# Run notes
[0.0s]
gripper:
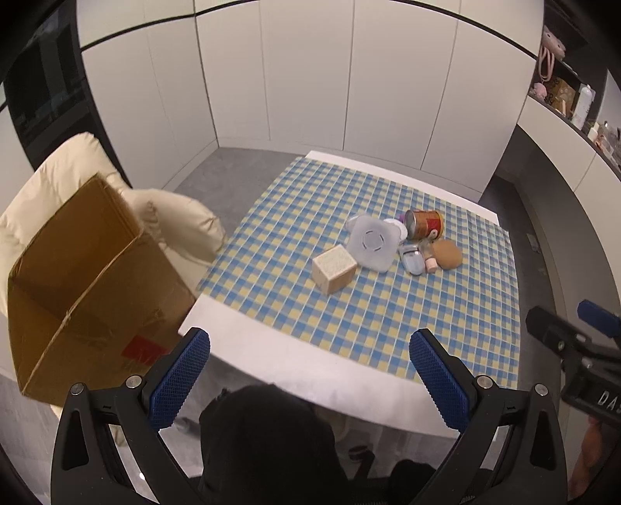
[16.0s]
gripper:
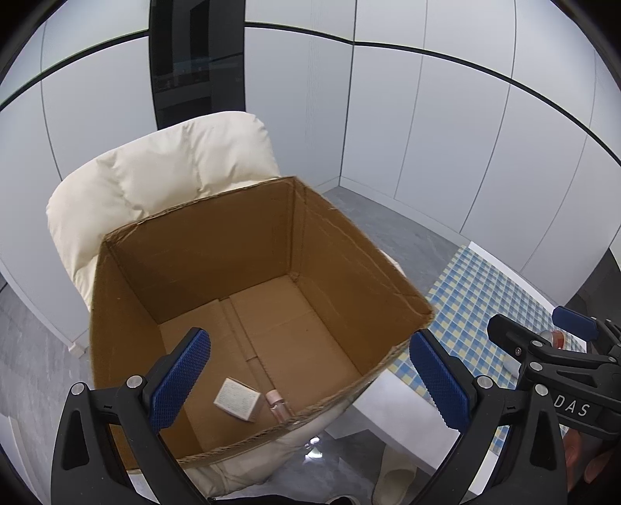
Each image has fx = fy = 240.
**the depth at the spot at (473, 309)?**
15.2 inches

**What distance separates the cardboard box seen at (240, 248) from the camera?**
14.4 inches

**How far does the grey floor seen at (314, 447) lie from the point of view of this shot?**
21.6 inches

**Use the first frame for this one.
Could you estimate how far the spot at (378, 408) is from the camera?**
10.2 inches

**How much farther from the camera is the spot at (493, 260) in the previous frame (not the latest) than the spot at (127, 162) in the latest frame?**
2.8 inches

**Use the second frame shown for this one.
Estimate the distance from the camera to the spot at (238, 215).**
12.7 inches

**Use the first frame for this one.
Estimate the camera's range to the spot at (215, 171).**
51.2 inches

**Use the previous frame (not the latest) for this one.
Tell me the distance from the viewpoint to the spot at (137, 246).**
8.1 inches

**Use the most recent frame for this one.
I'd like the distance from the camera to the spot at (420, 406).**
10.5 inches

